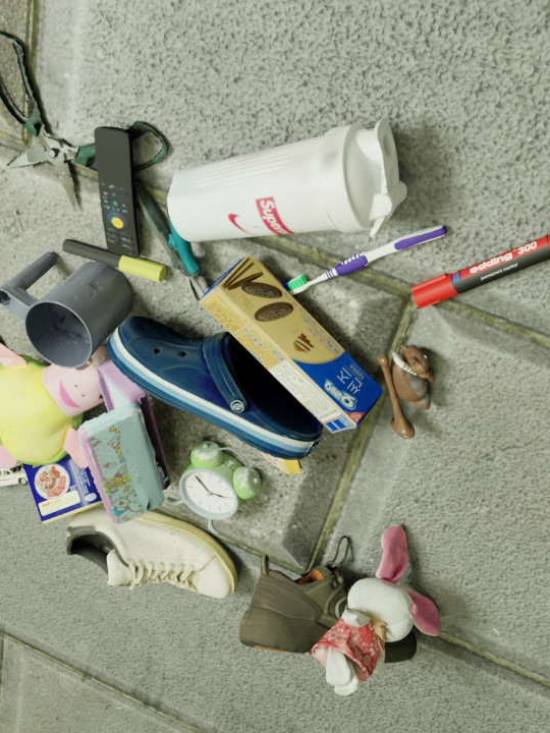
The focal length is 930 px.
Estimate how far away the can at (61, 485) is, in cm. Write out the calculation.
Opposite edges: (31, 495), (92, 476)
Physical size across the line of sight ≈ 8.2 cm
Apparent size = √((92 - 31)² + (495 - 476)²) = 64 px
Depth = focal length · physical size / apparent size = 930 · 8.2 / 64 = 119.2 cm
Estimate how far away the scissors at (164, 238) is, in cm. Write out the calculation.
Opposite edges: (134, 184), (202, 294)
Physical size across the line of sight ≈ 13.5 cm
Apparent size = √((202 - 134)² + (294 - 184)²) = 129 px
Depth = focal length · physical size / apparent size = 930 · 13.5 / 129 = 97.3 cm
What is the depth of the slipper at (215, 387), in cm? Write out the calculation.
Opposite edges: (116, 329), (322, 433)
Physical size across the line of sight ≈ 25.0 cm
Apparent size = √((322 - 116)² + (433 - 329)²) = 231 px
Depth = focal length · physical size / apparent size = 930 · 25.0 / 231 = 100.6 cm
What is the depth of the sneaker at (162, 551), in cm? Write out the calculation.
Opposite edges: (67, 544), (234, 562)
Physical size across the line of sight ≈ 22.1 cm
Apparent size = √((234 - 67)² + (562 - 544)²) = 168 px
Depth = focal length · physical size / apparent size = 930 · 22.1 / 168 = 122.3 cm
